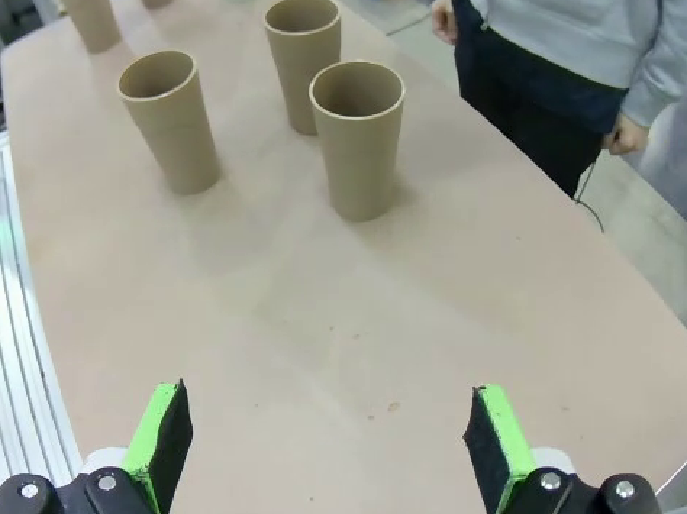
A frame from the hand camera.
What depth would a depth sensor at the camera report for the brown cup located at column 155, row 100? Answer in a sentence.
The depth at the brown cup located at column 155, row 100 is 48.8 centimetres.

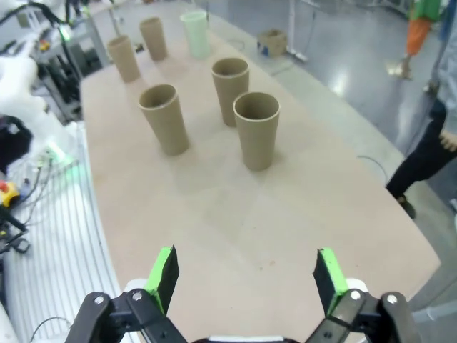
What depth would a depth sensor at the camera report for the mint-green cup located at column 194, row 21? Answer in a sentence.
The depth at the mint-green cup located at column 194, row 21 is 73.3 centimetres.

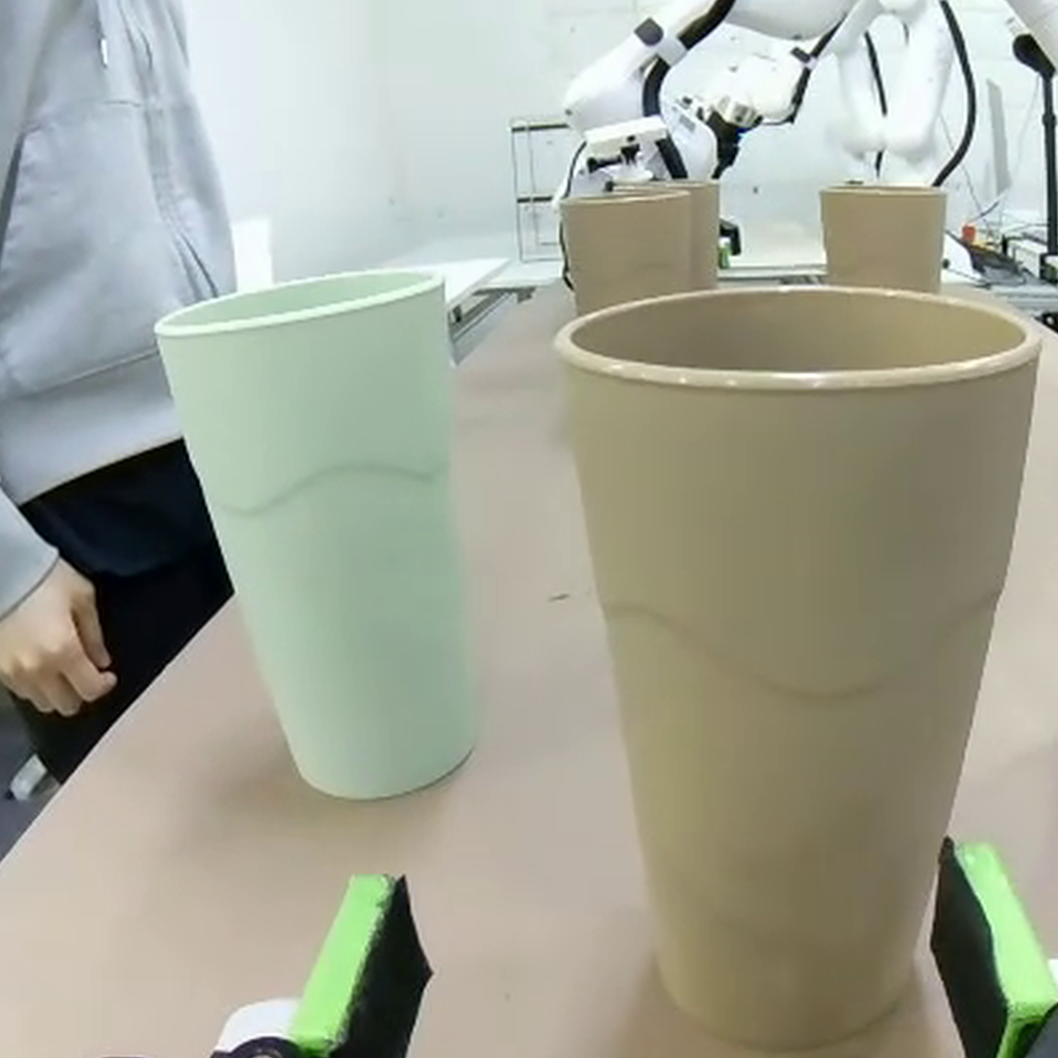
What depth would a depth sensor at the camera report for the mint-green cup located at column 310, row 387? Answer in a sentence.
The depth at the mint-green cup located at column 310, row 387 is 24.8 centimetres.

